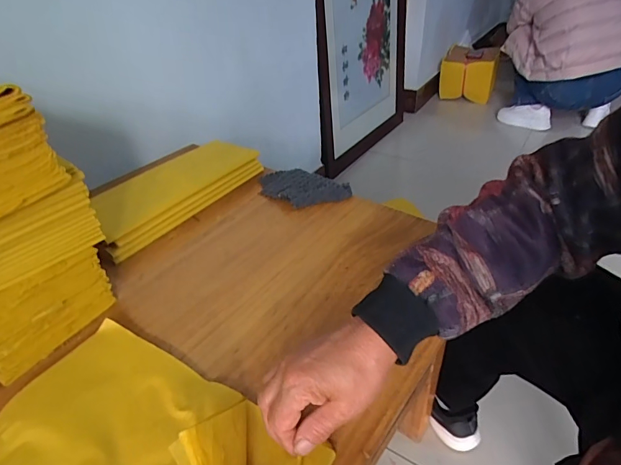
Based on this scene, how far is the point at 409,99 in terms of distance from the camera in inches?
85.66

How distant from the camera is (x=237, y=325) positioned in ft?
1.556

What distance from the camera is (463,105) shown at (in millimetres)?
2283

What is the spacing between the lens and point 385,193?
6.014 feet

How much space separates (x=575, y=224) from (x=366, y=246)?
29.5 cm

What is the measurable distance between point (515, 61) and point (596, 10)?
312mm

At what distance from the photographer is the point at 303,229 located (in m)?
0.623

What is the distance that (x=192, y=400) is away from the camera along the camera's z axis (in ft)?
1.252

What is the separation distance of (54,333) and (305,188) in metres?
0.407

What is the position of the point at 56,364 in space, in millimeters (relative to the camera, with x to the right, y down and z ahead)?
(-267, 139, 421)

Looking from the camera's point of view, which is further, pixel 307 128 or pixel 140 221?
pixel 307 128

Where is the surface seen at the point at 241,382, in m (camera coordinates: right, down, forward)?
(-0.071, 0.154, 0.414)

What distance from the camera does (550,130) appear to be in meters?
1.876

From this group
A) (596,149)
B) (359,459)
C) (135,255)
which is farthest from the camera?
(135,255)

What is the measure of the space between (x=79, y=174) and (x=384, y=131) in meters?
1.703

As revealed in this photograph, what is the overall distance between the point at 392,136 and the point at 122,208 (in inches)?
62.58

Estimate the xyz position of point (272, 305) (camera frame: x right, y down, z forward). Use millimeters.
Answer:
(-47, 90, 496)

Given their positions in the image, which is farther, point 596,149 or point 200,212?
point 200,212

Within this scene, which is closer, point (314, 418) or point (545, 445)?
point (314, 418)

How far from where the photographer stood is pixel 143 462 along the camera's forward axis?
34.4cm

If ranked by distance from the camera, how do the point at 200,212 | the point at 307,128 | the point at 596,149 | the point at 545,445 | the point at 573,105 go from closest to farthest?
the point at 596,149 < the point at 200,212 < the point at 545,445 < the point at 307,128 < the point at 573,105

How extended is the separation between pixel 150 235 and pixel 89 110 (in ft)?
1.778

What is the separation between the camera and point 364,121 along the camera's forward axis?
181.3cm
